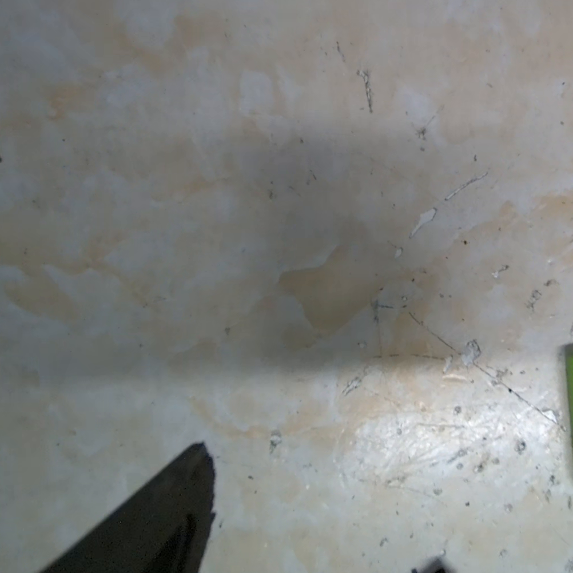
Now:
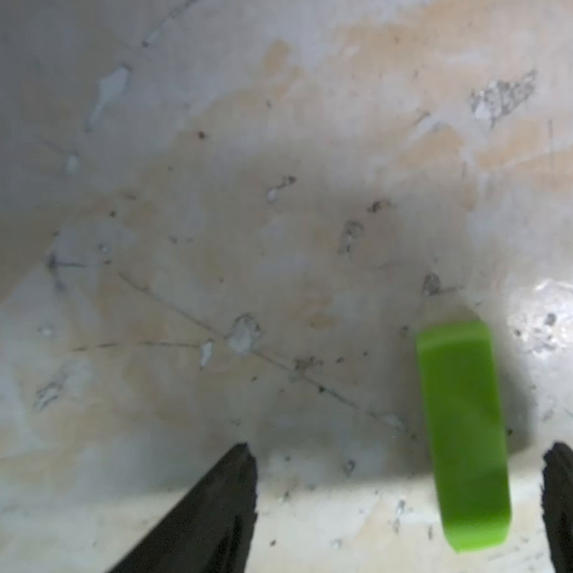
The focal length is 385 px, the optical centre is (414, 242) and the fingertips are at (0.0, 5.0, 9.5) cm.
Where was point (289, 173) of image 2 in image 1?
[506, 263]
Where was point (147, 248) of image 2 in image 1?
[426, 299]
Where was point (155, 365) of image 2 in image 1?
[417, 369]
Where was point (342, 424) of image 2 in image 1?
[520, 416]
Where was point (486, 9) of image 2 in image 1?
out of view
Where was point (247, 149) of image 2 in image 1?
[486, 250]
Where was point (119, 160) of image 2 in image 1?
[422, 252]
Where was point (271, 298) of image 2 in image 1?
[488, 331]
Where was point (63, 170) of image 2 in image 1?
[392, 256]
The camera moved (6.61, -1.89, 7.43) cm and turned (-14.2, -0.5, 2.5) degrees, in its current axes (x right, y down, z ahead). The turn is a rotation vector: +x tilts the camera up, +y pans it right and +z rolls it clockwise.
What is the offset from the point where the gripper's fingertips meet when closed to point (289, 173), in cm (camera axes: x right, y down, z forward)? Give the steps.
Match in image 1: (506, 263)
Lens distortion: small
With the camera's turn undone = (506, 263) rotated by (14.2, 0.5, -2.5) degrees = (510, 162)
Disparity in x = 510 - 289 = 221 px
Pixels from centre = 510 - 414 = 96 px
Depth = (focal length * move right - pixels from centre * move ahead) / disparity = (385 * 6.61 - 96 * 7.43) / 221 = (2544.85 - 713.28) / 221 = 1831.57 / 221 = 8.3 cm
Right of the camera = (x - centre x) * depth / focal length = (289 - 414) * 8.3 / 385 = -2.7 cm
Down from the camera = (y - centre y) * depth / focal length = (173 - 242) * 8.3 / 385 = -1.5 cm
From the fingertips = (right, down, depth) - fingertips = (-2.7, -1.5, 8.3) - (0.0, 5.0, 9.5) = (-2.7, -6.5, -1.2) cm
Would the fingertips close on that exact spot? no
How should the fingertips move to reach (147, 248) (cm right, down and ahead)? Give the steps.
Match in image 1: (426, 299)
Lens distortion: small
With the camera's turn undone = (426, 299) rotated by (14.2, 0.5, -2.5) degrees = (430, 202)
Disparity in x = 430 - 147 = 283 px
Pixels from centre = 430 - 414 = 16 px
Depth = (focal length * move right - pixels from centre * move ahead) / disparity = (385 * 6.61 - 16 * 7.43) / 283 = (2544.85 - 118.88) / 283 = 2425.97 / 283 = 8.6 cm
Right of the camera = (x - centre x) * depth / focal length = (147 - 414) * 8.6 / 385 = -6.0 cm
Down from the camera = (y - centre y) * depth / focal length = (248 - 242) * 8.6 / 385 = 0.1 cm
From the fingertips = (right, down, depth) - fingertips = (-6.0, 0.1, 8.6) - (0.0, 5.0, 9.5) = (-6.0, -4.9, -0.9) cm
Would the fingertips close on that exact spot? no
